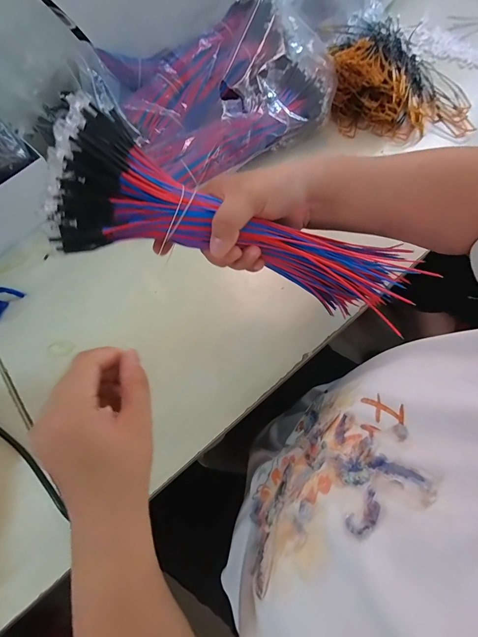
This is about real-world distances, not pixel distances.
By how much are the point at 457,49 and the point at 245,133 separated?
0.514 m

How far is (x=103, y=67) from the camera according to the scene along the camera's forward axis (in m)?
0.448

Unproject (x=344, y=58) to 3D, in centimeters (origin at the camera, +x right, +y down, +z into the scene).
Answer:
(15.8, -38.9, 44.4)

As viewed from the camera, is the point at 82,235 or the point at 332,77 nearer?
the point at 82,235

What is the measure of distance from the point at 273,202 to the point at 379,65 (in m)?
0.408

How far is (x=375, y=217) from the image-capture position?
285 mm

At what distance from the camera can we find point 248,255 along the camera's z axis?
0.256 meters

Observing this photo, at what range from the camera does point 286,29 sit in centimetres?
48.6

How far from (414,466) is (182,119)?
1.842 feet

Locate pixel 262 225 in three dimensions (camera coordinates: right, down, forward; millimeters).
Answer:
(20, -78, 251)

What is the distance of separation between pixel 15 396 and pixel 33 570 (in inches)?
7.55

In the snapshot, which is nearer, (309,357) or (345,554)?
(345,554)

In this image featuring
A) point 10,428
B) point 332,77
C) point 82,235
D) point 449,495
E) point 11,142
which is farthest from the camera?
point 332,77

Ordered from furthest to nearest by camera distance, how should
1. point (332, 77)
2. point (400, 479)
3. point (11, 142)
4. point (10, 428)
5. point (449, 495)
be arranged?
1. point (332, 77)
2. point (11, 142)
3. point (10, 428)
4. point (400, 479)
5. point (449, 495)

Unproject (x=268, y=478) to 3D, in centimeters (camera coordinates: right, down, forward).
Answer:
(3.2, 17.0, 31.6)

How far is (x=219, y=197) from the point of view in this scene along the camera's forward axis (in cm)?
25.2

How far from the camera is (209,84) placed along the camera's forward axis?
47.4 cm

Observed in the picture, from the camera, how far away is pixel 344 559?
171 millimetres

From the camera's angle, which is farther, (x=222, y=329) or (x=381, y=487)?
(x=222, y=329)

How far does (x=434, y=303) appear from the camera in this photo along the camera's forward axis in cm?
71.1

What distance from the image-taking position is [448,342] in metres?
0.241

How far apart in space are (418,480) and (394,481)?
0.050 feet

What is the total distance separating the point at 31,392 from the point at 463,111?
2.632 ft
